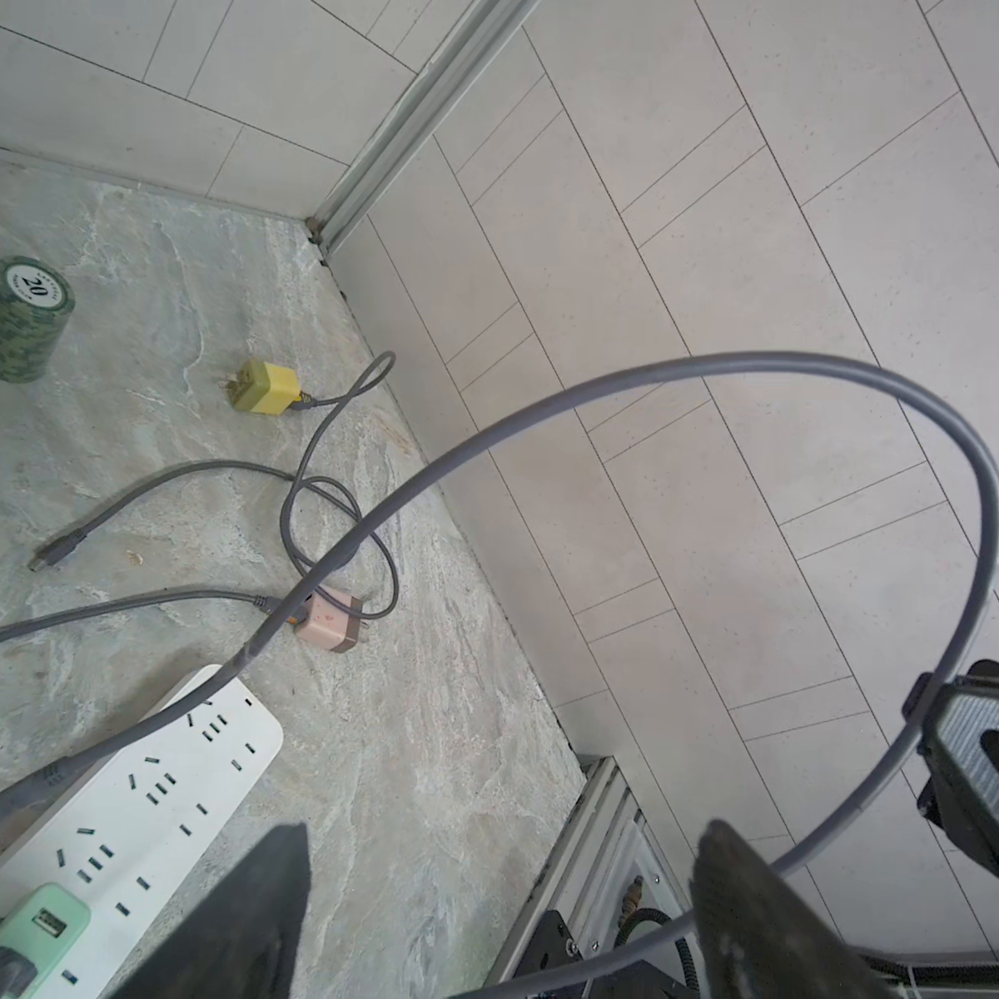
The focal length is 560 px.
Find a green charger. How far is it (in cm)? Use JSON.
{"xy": [37, 931], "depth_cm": 24.7}
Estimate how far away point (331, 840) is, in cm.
39.9
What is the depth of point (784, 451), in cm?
53.7
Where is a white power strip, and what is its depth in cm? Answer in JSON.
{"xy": [121, 837], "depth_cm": 28.6}
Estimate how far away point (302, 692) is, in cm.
42.4
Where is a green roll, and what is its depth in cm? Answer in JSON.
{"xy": [27, 303], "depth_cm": 31.7}
